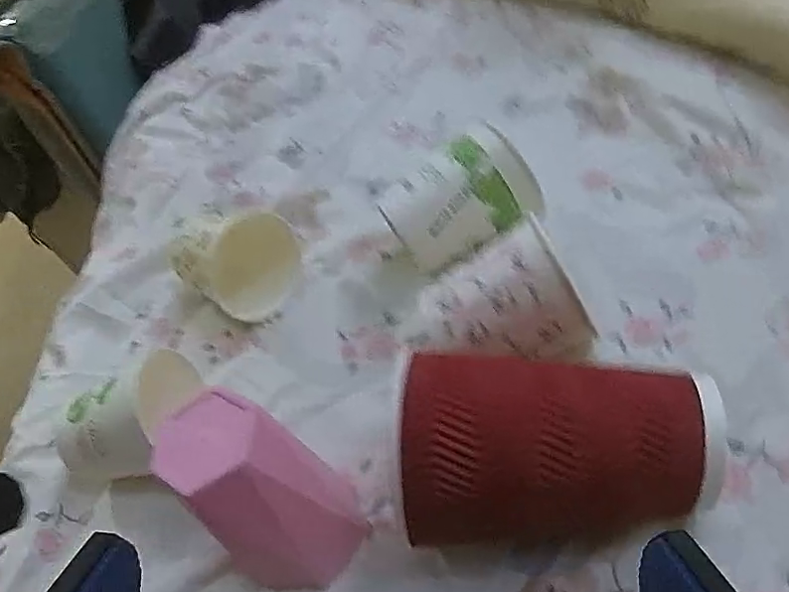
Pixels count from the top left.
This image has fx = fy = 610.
A tool is carried from the pink hexagonal cup seen at (289, 520) straight over to the red cup seen at (515, 454). Does it head left or right in the picture?
Options: left | right
right
Turn the picture upside down. Is the green-print cup seen at (471, 194) now to the left or right of the pink hexagonal cup seen at (289, 520)?
Options: right | left
left
Suppose a robot drags the red cup seen at (515, 454) a little to the left. Relative to the image, is that away from the centre or toward the centre?
Options: toward the centre | away from the centre
toward the centre
